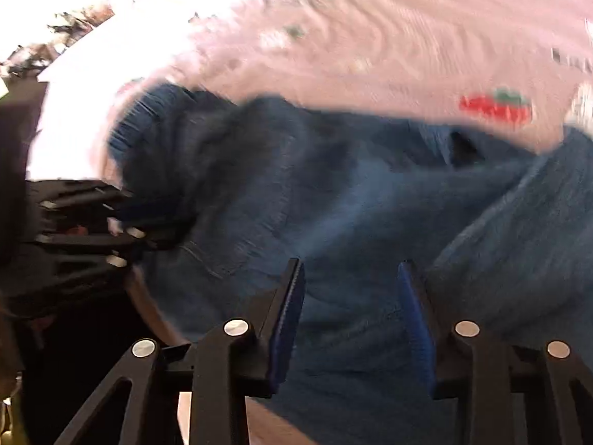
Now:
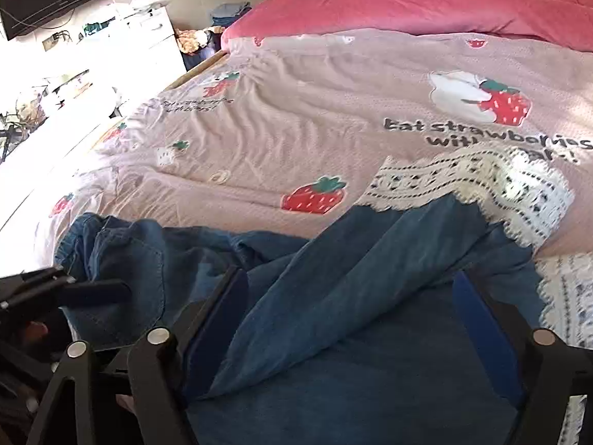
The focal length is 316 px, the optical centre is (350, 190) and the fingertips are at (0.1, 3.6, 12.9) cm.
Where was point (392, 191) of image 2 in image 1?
out of view
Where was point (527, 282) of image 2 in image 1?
out of view
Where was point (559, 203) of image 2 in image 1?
out of view
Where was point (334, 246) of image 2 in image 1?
[571, 166]
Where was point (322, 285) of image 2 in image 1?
[568, 207]
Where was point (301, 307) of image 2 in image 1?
[546, 231]
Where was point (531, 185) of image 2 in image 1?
out of view
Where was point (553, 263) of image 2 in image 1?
out of view
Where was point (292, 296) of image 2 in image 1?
[536, 213]
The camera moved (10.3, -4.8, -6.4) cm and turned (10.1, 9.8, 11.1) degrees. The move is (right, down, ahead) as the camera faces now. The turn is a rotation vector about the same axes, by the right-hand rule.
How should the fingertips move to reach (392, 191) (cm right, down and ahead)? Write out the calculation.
Same point in image 1: out of view, so can't triangulate
Depth ≈ 27.5 cm
Right of the camera = (x − centre x) × depth / focal length = (392 − 350) × 27.5 / 316 = 3.7 cm
Down from the camera = (y − centre y) × depth / focal length = (191 − 190) × 27.5 / 316 = 0.1 cm
Offset = (right, down, depth) − fingertips = (3.7, 0.1, 27.5) − (0.1, 3.6, 12.9) = (3.6, -3.5, 14.6) cm
Is that point where the fingertips would close? no
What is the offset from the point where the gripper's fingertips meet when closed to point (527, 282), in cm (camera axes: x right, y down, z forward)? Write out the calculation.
Same point in image 1: out of view, so can't triangulate
Depth ≈ 17.8 cm
Right of the camera ≈ 11.6 cm
Down from the camera ≈ 6.0 cm
Offset = (right, down, depth) − fingertips = (11.6, 6.0, 17.8) − (0.1, 3.6, 12.9) = (11.5, 2.4, 4.9) cm
Is that point where the fingertips would close? no
